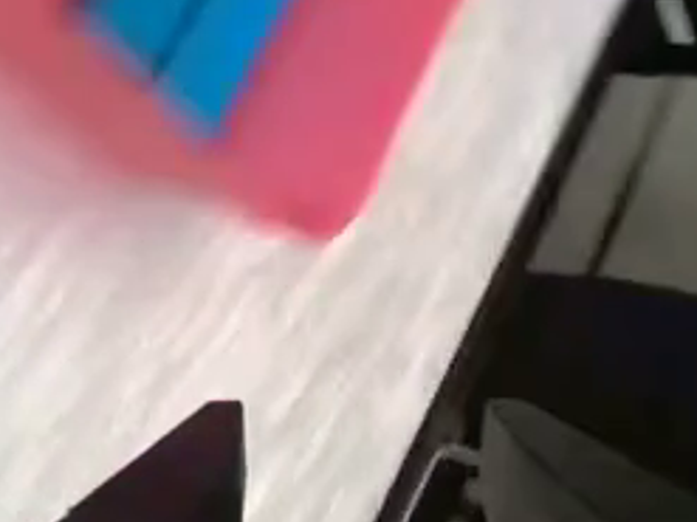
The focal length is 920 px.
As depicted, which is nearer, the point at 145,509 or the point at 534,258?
the point at 145,509

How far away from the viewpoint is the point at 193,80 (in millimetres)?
244

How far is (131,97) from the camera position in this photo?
22.6cm

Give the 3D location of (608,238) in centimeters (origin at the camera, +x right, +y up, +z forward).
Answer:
(62.5, 5.3, 231.4)

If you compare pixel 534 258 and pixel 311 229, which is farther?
pixel 534 258

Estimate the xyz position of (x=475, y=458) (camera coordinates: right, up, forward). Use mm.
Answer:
(53, -85, 397)

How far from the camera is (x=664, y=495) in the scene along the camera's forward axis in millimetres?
80

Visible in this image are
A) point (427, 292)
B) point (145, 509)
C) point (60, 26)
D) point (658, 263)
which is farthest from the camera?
point (658, 263)

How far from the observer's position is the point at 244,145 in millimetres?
254

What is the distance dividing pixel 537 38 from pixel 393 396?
165mm

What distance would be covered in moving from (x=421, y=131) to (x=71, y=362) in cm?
16.6

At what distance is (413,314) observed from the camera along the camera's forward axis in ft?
1.21

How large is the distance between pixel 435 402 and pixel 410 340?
38 mm

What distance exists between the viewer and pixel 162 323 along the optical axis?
0.879 feet

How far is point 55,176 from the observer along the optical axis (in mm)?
230

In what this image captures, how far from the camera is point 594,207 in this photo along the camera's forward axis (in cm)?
221.5

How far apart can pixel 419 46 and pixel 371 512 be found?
207 millimetres

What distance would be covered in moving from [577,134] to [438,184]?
11.2cm

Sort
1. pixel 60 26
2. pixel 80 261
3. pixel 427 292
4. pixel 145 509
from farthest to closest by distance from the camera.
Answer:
pixel 427 292
pixel 80 261
pixel 60 26
pixel 145 509

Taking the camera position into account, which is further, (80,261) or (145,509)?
(80,261)

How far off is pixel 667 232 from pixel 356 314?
2402 millimetres

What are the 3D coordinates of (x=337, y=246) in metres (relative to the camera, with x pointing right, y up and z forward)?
(-0.005, 0.005, 0.323)

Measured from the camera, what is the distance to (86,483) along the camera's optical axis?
256mm
